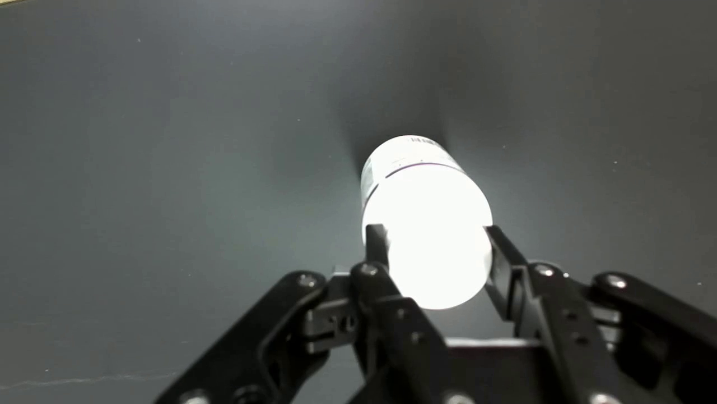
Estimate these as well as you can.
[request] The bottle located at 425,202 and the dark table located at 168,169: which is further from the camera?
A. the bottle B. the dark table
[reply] B
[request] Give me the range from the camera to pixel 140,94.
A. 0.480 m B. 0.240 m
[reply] B
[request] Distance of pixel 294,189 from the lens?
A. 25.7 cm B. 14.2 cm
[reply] A
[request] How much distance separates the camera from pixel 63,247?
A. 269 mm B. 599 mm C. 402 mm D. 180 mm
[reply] A
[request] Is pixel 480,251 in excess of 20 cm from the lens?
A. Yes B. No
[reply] B
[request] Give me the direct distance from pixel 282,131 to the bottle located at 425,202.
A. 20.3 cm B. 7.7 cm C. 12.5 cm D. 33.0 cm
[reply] C
